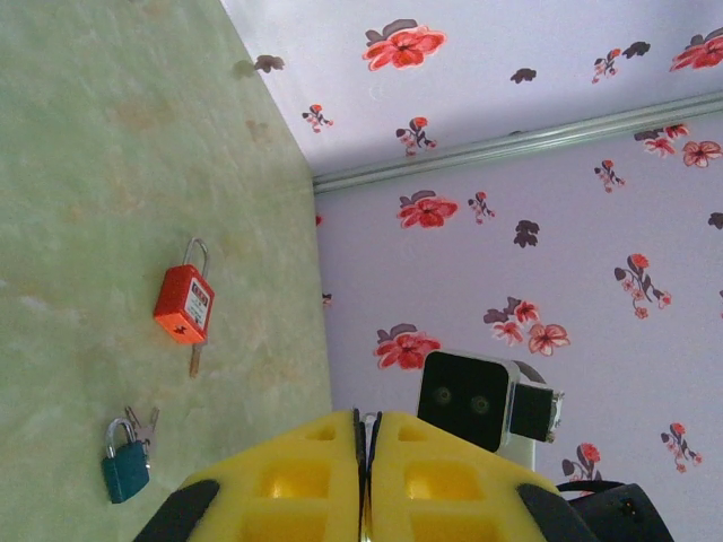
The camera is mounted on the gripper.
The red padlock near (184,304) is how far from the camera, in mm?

309 millimeters

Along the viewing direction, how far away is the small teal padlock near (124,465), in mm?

241 millimeters

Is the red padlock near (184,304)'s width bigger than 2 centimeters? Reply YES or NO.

YES

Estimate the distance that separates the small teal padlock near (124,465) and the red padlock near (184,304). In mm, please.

108 millimeters

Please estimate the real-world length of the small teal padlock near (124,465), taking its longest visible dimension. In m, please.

0.042 meters

